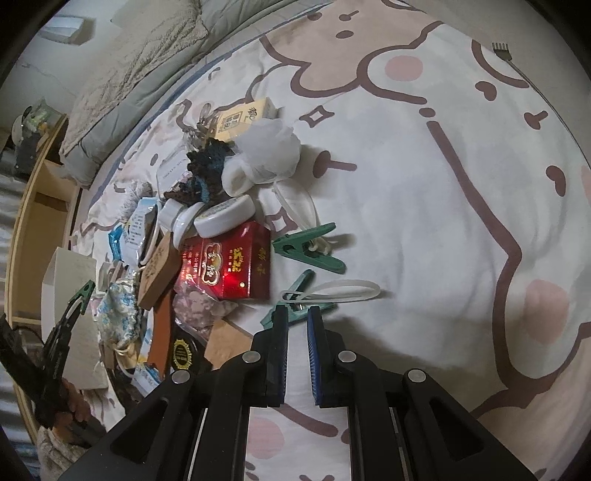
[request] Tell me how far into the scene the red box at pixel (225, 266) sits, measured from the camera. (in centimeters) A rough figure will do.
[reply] Around 16 cm.
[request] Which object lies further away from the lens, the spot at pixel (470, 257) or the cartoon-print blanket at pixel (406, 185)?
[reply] The cartoon-print blanket at pixel (406, 185).
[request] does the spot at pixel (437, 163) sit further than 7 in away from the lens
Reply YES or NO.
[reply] NO.
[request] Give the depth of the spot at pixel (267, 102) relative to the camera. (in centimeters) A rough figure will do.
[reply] Around 19 cm.
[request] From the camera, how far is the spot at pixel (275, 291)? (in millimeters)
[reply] Around 164 mm.
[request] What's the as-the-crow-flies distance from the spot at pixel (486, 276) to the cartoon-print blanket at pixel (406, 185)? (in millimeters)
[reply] Around 79 mm.
